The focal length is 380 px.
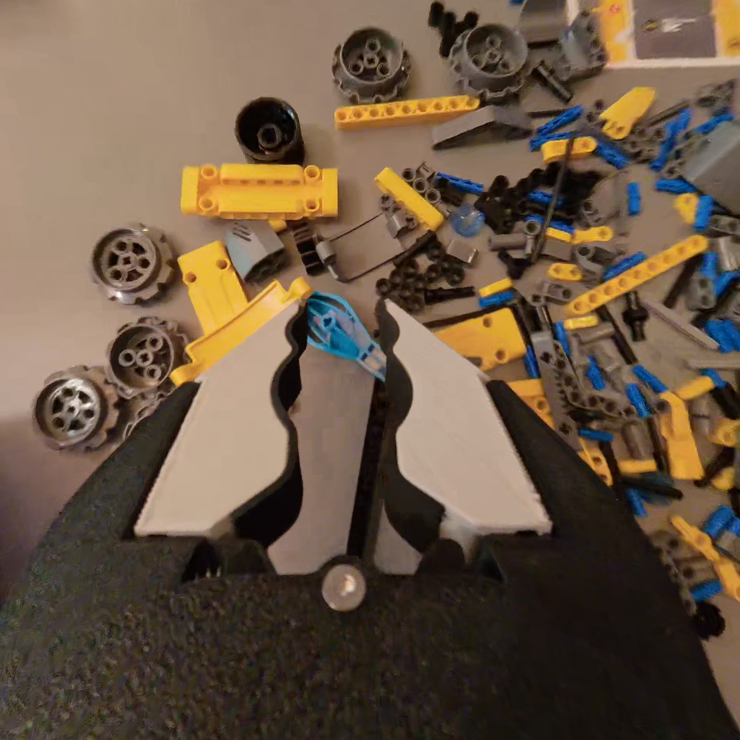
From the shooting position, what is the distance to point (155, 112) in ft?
0.598

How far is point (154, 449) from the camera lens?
75 millimetres

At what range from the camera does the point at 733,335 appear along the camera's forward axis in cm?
18.9

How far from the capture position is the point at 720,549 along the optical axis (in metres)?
0.188

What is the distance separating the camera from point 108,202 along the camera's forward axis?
180 mm

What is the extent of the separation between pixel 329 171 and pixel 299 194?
0.018 metres

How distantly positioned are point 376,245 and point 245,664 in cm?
17.0

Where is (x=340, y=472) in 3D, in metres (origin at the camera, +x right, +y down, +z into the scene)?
(-0.015, 0.047, 0.183)

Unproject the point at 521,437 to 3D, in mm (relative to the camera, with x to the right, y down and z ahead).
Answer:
(31, 13, 83)

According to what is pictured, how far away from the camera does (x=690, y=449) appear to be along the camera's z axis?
188mm

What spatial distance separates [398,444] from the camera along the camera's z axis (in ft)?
0.263

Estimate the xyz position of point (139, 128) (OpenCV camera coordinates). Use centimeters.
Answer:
(-12.1, -12.6, 18.1)

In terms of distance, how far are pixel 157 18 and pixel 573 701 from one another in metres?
0.296

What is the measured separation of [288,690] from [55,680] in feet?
0.087

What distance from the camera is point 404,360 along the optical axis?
103 millimetres

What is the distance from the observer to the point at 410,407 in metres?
0.092

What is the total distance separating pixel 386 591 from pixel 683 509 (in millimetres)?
198
